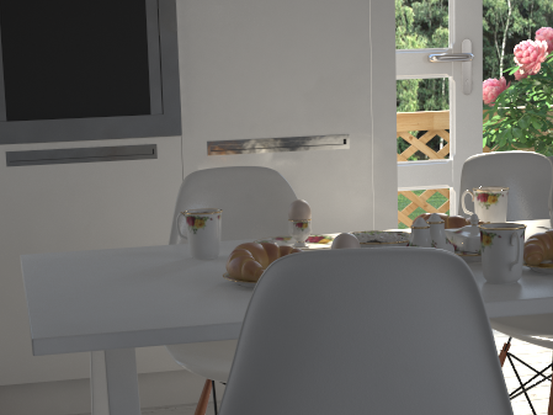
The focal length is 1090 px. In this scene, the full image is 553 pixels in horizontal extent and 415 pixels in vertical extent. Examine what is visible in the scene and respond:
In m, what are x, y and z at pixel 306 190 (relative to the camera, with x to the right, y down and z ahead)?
(0.09, -0.05, 3.43)

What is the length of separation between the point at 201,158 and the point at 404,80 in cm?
1039

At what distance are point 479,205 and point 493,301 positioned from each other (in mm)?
736

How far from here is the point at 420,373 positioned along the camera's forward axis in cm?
145

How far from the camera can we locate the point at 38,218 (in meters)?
3.23

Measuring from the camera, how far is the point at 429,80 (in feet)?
44.3

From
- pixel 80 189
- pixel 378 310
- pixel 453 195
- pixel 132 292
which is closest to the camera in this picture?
pixel 378 310

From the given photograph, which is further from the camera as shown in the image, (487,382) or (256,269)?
(256,269)

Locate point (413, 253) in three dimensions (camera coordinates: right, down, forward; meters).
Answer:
(0.17, 0.06, 1.37)

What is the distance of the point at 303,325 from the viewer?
1.43m

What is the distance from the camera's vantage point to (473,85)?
14.5 ft

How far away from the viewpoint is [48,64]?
3194mm

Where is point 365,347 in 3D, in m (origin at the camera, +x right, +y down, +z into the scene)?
(0.11, 0.18, 1.43)

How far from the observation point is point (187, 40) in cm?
329

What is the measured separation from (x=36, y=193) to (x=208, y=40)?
2.28 ft

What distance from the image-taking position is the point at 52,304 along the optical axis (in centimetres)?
176

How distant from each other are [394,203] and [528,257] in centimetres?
160

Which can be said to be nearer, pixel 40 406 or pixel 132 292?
pixel 132 292

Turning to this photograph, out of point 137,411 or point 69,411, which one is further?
point 69,411

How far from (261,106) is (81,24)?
0.60m

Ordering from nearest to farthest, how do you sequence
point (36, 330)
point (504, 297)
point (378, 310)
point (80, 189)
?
1. point (378, 310)
2. point (36, 330)
3. point (504, 297)
4. point (80, 189)

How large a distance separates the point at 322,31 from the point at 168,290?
5.60ft

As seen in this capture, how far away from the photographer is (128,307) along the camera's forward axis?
67.9 inches
